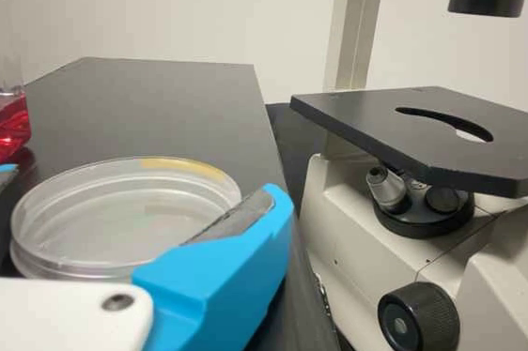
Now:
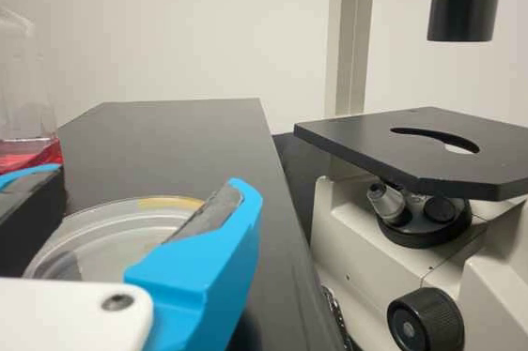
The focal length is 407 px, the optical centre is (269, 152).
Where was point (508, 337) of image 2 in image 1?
[509, 343]
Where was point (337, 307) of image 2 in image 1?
[324, 294]
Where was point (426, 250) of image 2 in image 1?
[423, 241]
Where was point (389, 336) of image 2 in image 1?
[378, 330]
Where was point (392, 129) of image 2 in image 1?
[397, 109]
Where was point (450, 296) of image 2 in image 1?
[447, 293]
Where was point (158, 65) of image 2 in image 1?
[148, 21]
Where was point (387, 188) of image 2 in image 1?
[388, 172]
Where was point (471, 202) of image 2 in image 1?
[476, 193]
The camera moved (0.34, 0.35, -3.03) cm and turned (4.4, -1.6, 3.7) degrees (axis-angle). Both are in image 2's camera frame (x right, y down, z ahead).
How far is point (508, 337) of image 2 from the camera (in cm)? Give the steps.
In image 1: (509, 343)
Lens distortion: small
Without the rotation = (509, 343) rotated by (-4.4, 1.6, -3.7) degrees = (548, 369)
Shift in x = 548 - 508 = 40 px
Pixels from centre = 548 - 269 = 279 px
Depth = (focal length · move right - pixels from centre · move ahead) / shift = (407 · 0.34 - 279 · (-3.03)) / 40 = (138.38 - (-845.37)) / 40 = 983.75 / 40 = 24.6 cm
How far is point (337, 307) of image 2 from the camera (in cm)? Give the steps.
In image 1: (324, 294)
Lens distortion: small
Without the rotation = (324, 294) rotated by (-4.4, 1.6, -3.7) degrees = (348, 326)
Shift in y = 326 - 307 = 19 px
Pixels from centre = 326 - 152 = 174 px
Depth = (focal length · move down - pixels from centre · move ahead) / shift = (407 · 0.35 - 174 · (-3.03)) / 19 = (142.45 - (-527.22)) / 19 = 669.67 / 19 = 35.2 cm
